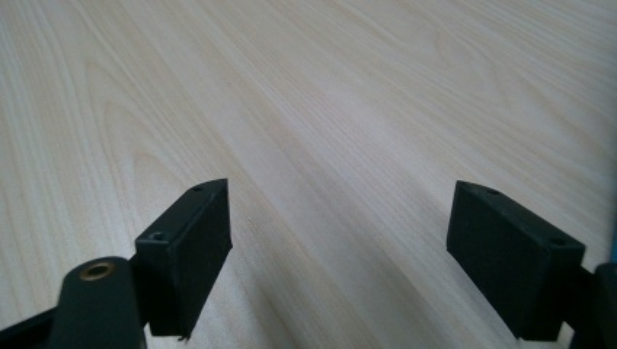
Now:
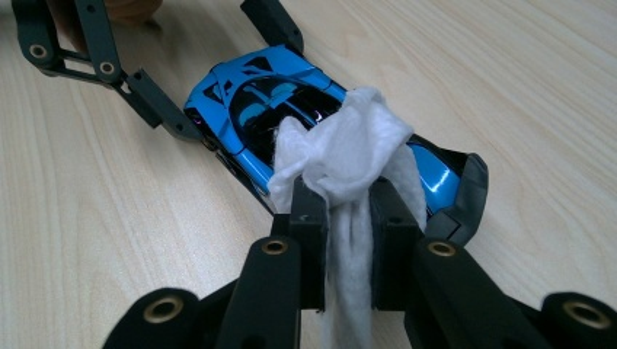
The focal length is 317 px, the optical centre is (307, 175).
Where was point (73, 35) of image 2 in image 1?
out of view
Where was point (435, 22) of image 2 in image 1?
out of view
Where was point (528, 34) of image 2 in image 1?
out of view
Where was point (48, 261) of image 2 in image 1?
[65, 100]
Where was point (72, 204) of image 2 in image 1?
[79, 65]
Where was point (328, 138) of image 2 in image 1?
out of view
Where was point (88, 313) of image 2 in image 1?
[103, 127]
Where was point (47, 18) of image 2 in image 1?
moved
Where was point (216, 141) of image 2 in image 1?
moved
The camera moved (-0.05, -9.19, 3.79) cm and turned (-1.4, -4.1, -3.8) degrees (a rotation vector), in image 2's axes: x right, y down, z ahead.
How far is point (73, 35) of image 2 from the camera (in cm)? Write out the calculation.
In image 1: out of view, so can't triangulate
Estimated depth ≈ 13.3 cm
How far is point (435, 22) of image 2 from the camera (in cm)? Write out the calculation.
In image 1: out of view, so can't triangulate
Estimated depth ≈ 20.9 cm
